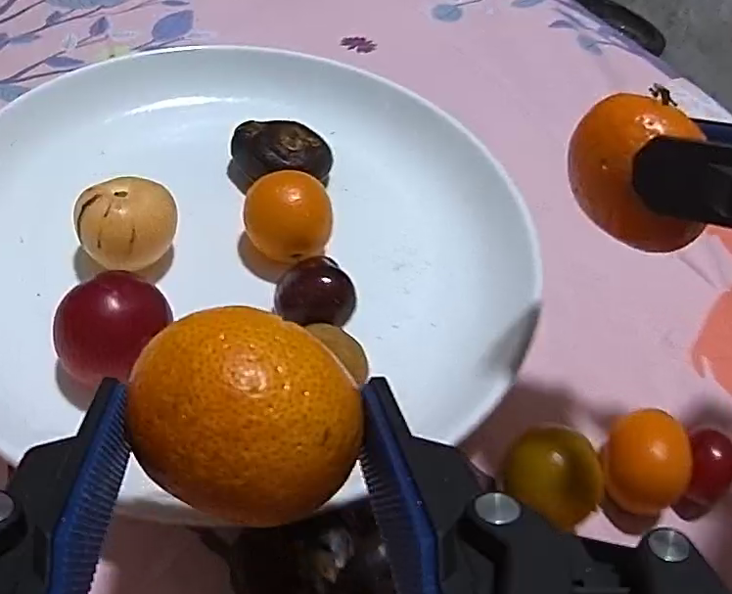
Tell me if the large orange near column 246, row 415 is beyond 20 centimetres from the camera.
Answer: No.
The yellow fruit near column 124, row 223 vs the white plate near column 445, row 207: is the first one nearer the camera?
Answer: Yes.
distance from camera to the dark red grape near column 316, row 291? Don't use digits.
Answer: Twenty-one centimetres.
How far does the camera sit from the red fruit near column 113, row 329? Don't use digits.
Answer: Eighteen centimetres.
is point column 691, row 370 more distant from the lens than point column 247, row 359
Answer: Yes.
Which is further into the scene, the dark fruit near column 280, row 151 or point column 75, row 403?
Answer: The dark fruit near column 280, row 151.
